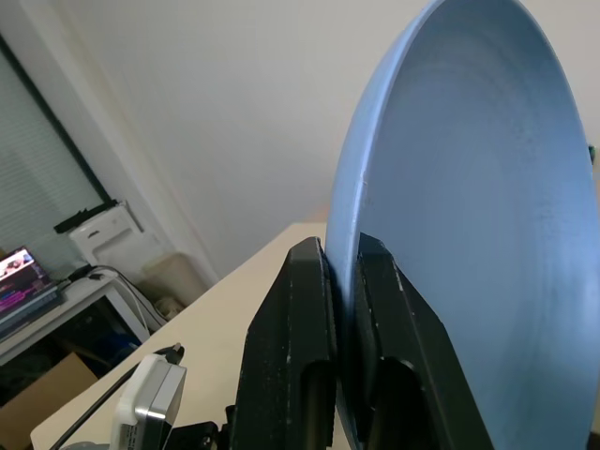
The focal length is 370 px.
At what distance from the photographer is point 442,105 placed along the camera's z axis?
138 millimetres

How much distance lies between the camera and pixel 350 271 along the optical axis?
0.074 meters

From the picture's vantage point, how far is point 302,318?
0.064 m

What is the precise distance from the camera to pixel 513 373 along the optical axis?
0.571ft

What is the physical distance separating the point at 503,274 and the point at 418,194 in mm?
85

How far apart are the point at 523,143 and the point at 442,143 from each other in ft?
0.231

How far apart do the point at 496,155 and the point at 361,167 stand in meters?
0.129

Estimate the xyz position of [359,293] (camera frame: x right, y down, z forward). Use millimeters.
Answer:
(12, 13, 71)

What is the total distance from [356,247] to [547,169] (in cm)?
16.9

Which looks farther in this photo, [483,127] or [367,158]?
[483,127]

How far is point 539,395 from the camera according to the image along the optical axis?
6.68 inches

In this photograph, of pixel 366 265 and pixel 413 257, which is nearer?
pixel 366 265

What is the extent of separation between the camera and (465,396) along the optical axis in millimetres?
58

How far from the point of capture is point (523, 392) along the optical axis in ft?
0.559

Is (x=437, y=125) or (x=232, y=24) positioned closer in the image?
(x=437, y=125)

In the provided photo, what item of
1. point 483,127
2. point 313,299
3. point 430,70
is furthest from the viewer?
point 483,127

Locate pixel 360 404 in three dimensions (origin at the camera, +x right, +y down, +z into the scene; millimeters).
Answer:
(12, 33, 66)

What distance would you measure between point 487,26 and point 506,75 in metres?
0.032

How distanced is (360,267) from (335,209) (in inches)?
0.59

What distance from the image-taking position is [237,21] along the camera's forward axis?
828 mm

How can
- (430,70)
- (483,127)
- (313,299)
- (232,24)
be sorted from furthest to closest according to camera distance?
(232,24) → (483,127) → (430,70) → (313,299)

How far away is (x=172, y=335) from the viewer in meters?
0.633

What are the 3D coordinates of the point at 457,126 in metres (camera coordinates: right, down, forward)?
(0.065, -0.040, 0.149)
